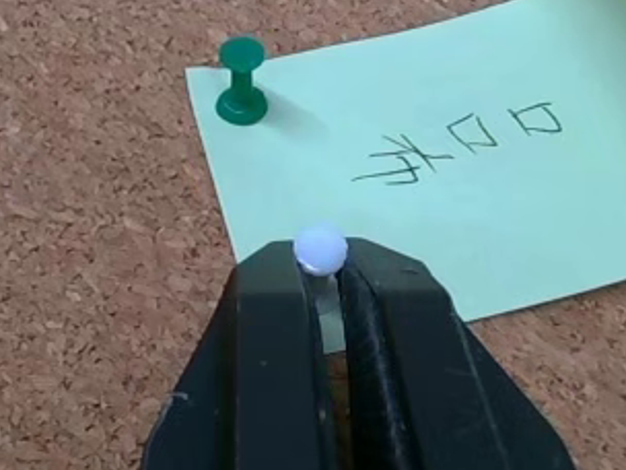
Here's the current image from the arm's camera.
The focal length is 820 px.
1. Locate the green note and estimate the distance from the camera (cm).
[497, 165], 12.0 centimeters
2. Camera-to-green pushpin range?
Approximately 11.4 centimeters
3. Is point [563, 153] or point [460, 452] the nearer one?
Point [460, 452]
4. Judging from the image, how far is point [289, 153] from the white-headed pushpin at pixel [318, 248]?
Approximately 2.6 centimeters
